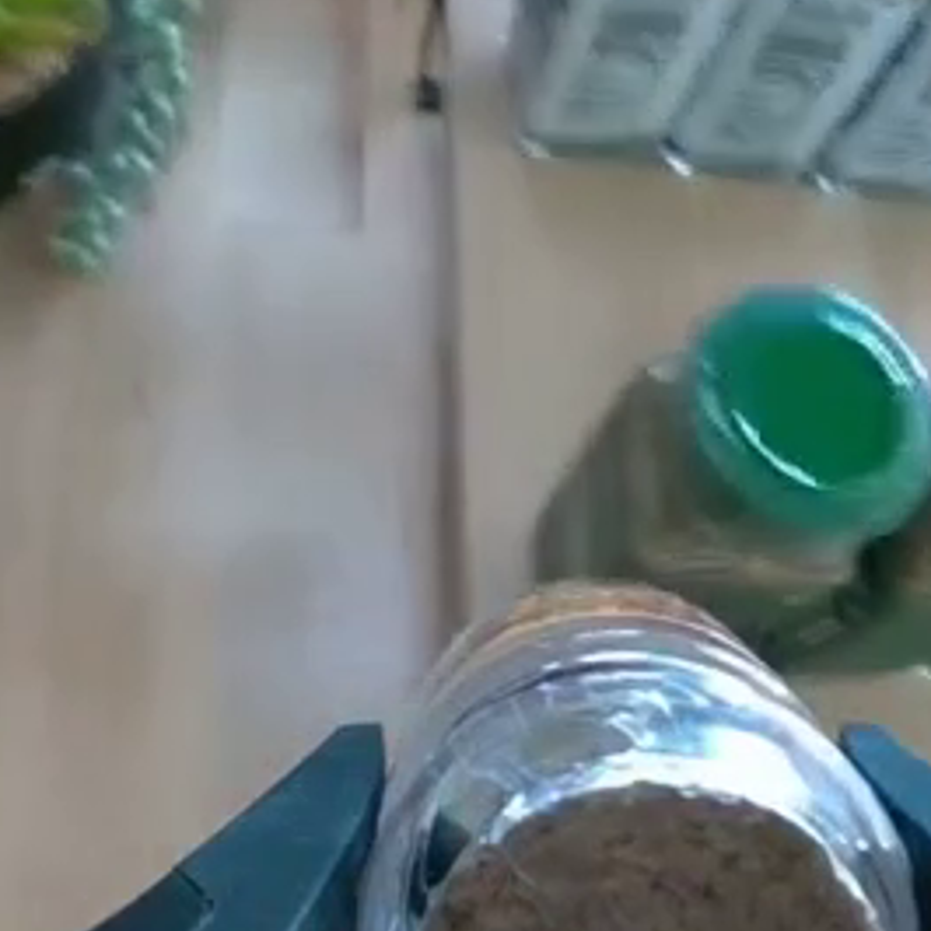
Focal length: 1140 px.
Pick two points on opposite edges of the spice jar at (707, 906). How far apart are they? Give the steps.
True size ~ 3.7 cm
Edge pixels: (367, 875), (914, 925)
Size in pixels = sqrt((914 - 367)**2 + (925 - 875)**2) = 549 px
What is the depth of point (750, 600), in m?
0.206
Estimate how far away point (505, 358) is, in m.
0.293
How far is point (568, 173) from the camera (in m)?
0.314
